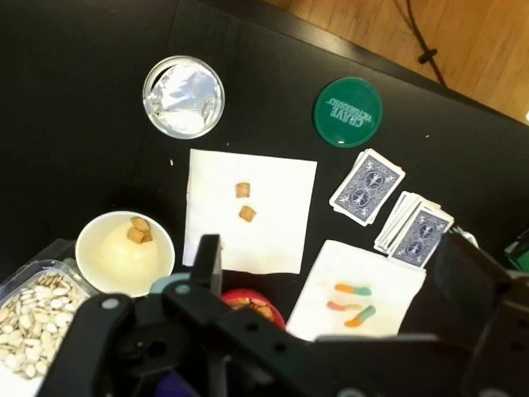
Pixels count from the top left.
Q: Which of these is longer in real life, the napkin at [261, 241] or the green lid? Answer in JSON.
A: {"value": "napkin"}
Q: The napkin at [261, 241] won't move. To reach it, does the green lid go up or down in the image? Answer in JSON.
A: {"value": "down"}
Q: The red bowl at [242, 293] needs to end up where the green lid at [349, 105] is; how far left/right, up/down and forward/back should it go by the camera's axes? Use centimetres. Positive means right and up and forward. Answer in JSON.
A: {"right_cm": 13.8, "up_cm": 25.0, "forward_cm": -5.3}
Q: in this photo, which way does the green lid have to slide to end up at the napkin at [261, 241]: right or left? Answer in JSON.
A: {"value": "left"}
